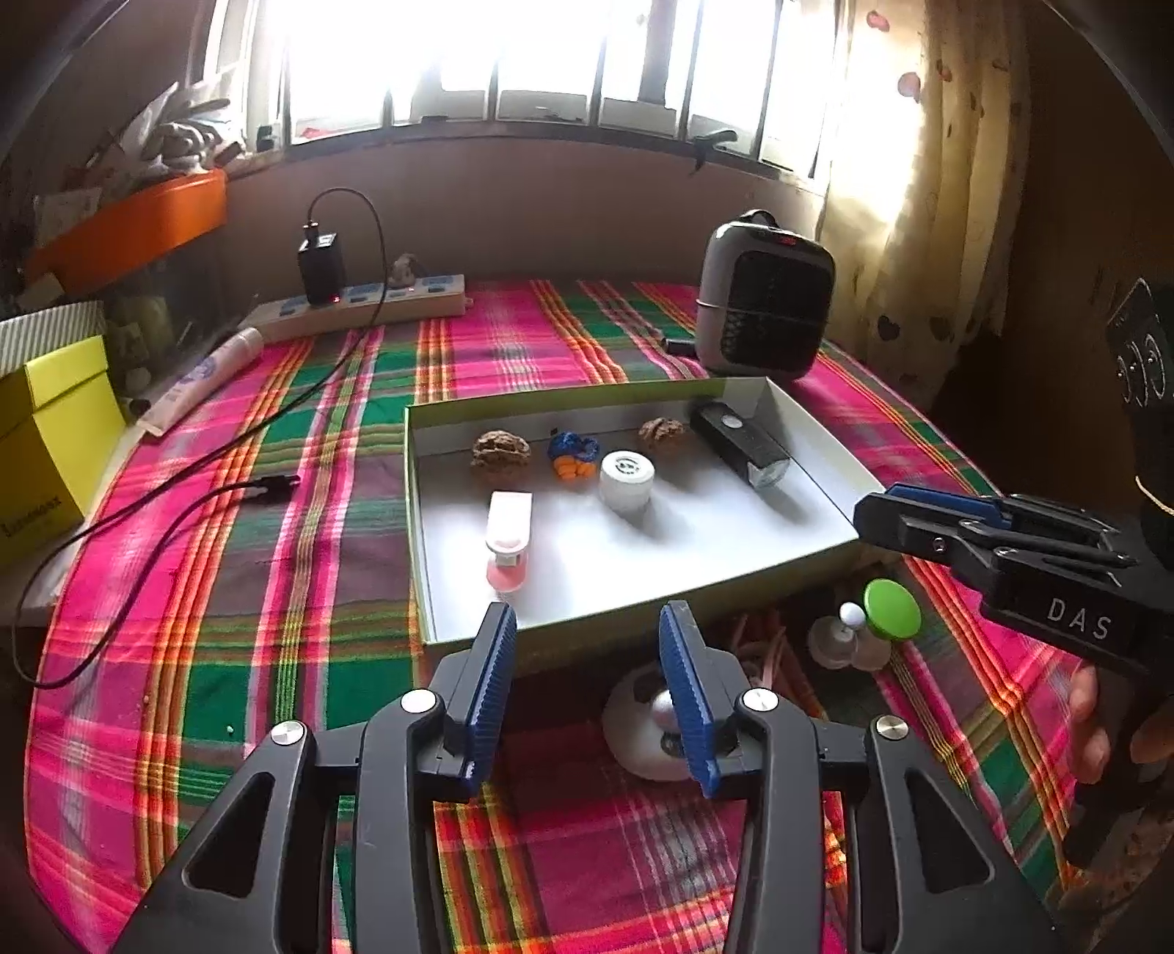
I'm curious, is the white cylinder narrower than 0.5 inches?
No
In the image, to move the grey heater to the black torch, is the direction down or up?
Down
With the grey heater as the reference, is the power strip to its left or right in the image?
Left
